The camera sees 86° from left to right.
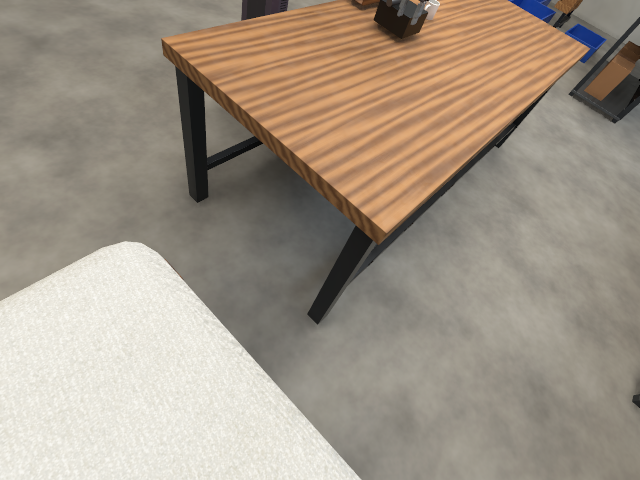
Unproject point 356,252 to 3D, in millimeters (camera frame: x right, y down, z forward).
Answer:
(115, 40, 1086)

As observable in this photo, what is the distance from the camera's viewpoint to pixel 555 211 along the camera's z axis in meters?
2.476

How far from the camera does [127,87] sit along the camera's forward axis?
7.013 ft

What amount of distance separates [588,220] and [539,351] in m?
1.315

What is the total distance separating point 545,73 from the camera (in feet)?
5.795

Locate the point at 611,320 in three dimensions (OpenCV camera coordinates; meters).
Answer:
(1.714, 0.473, 2.020)

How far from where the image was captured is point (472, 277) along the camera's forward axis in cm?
195.0

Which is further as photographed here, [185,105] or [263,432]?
[185,105]

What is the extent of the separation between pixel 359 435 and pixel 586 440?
3.593ft

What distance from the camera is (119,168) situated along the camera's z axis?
70.50 inches

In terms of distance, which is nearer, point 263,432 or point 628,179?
point 263,432

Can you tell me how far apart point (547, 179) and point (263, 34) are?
243.2 cm

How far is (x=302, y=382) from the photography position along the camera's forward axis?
4.662 ft

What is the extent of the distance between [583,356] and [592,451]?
0.468m

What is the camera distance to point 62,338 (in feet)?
1.073

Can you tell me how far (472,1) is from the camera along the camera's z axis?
2122 millimetres

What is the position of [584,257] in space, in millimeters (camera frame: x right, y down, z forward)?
(1750, 116, 2273)

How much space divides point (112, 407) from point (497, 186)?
8.767 ft

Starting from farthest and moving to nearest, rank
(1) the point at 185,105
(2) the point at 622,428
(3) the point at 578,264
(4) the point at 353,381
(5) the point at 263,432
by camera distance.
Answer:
(3) the point at 578,264 > (2) the point at 622,428 > (4) the point at 353,381 > (1) the point at 185,105 > (5) the point at 263,432

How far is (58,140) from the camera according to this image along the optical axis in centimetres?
179.7

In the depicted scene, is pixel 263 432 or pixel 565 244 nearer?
pixel 263 432

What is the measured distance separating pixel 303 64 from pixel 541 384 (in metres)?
1.819

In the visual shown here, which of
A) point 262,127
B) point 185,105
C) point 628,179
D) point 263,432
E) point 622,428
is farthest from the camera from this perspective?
point 628,179
